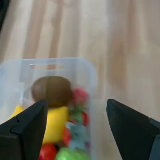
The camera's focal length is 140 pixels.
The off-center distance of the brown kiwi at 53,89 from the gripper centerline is 0.031 m to the left.
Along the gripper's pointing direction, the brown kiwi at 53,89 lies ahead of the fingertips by 0.099 m.
